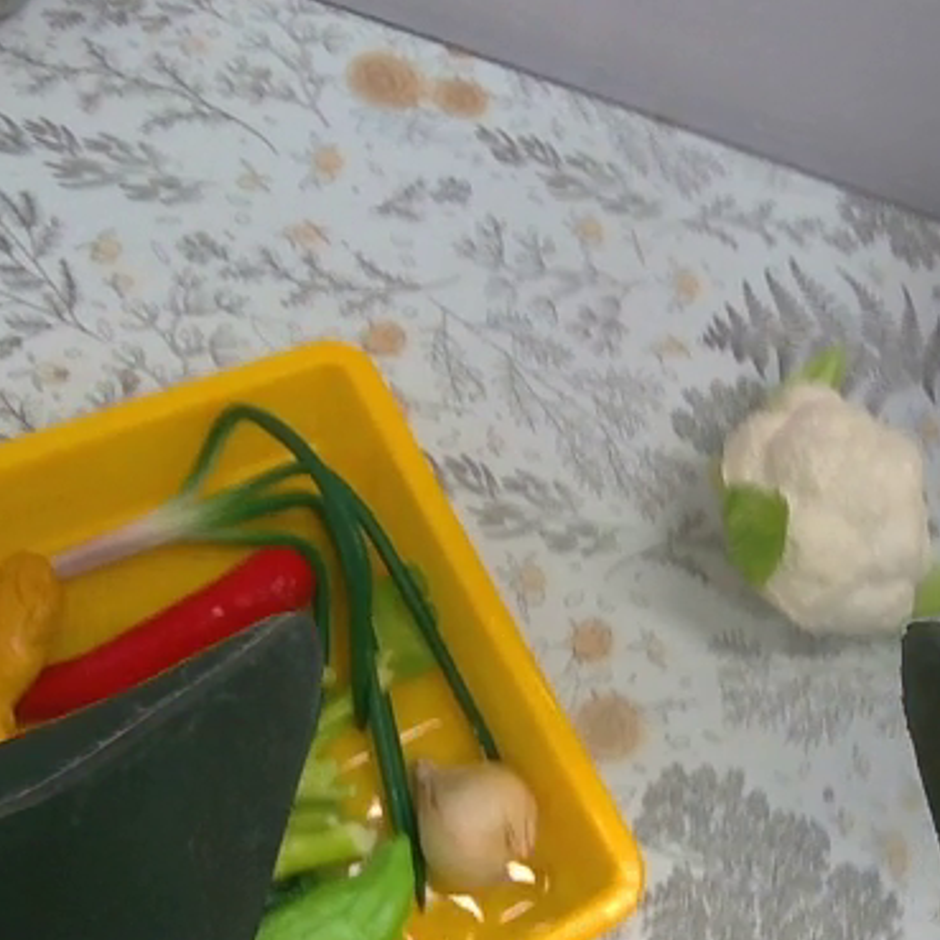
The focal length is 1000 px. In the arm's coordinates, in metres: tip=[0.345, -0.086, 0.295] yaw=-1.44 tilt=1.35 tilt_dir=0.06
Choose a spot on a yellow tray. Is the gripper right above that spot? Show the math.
Yellow tray: pixel (44, 490)
Spot straight below the gripper: (403, 861)
Error right in the image ≈ -0.142 m
Error up in the image ≈ 0.118 m
Image right, in the arm's axes = (cos(yaw), sin(yaw)) = (cos(-1.44), sin(-1.44)) = (0.130, -0.991)
Image up, in the arm's axes = (-sin(yaw), cos(yaw)) = (0.991, 0.130)
Move = error right × image right + error up × image up = -0.142 × (0.130, -0.991) + 0.118 × (0.991, 0.130) = (0.098, 0.156) m
Goal = tip + move = (0.345, -0.086) + (0.098, 0.156) = (0.443, 0.070) m
Length of the move = √(0.098² + 0.156²) = 0.184 m
Lined up (within 0.02 m)? 0.184 ≥ 0.02, so no
